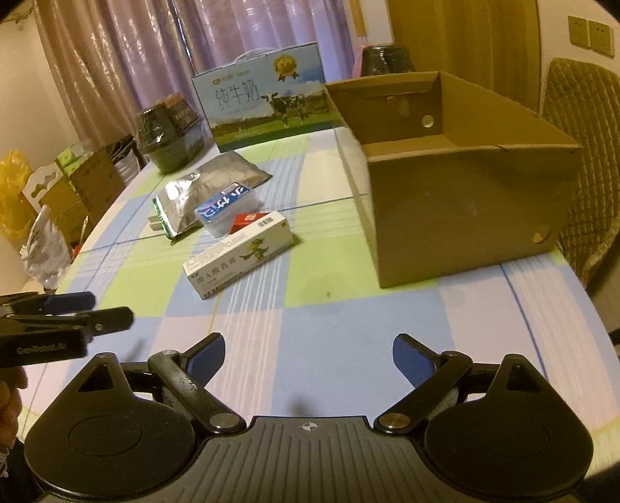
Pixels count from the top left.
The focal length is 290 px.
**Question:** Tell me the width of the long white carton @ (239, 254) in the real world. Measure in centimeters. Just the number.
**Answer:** 4.5

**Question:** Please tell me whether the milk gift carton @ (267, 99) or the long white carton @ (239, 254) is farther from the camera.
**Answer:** milk gift carton

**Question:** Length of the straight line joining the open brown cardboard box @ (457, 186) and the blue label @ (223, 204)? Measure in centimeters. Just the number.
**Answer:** 30.7

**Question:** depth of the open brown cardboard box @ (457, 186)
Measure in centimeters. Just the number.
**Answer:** 18.8

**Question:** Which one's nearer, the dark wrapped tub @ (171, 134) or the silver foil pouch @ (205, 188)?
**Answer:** silver foil pouch

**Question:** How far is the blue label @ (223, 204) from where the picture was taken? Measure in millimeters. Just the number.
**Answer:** 390

